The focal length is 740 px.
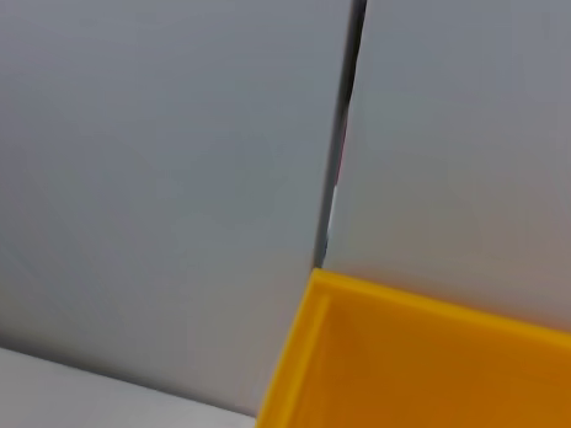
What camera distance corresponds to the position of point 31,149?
1.129 feet

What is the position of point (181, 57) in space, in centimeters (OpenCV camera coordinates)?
(-3.9, -6.0, 28.8)

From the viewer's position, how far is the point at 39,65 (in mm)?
313

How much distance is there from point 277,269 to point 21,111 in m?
0.13

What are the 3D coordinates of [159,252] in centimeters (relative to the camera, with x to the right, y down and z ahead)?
(-5.9, 1.8, 35.4)

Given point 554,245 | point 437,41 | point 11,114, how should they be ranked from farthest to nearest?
point 11,114
point 554,245
point 437,41

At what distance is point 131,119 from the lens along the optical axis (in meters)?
0.32

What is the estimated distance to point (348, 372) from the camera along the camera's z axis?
0.34 metres

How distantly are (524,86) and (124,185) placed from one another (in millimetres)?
179

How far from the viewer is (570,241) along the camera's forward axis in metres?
0.28

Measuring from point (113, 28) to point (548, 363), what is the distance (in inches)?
8.59

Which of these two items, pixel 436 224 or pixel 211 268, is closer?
pixel 436 224

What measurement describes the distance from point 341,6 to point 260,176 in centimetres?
8.2

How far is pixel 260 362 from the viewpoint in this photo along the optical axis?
37.1cm

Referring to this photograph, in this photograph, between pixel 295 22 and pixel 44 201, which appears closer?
pixel 295 22

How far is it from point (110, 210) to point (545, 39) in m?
0.21

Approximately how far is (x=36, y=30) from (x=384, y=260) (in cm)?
16.8

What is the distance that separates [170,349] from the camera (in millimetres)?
388

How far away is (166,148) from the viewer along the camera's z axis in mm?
318

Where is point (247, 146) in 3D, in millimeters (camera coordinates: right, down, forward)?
(-15, -27, 302)

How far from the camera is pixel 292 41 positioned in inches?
10.60

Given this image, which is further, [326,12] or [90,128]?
[90,128]

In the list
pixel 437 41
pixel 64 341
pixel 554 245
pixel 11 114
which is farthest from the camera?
pixel 64 341
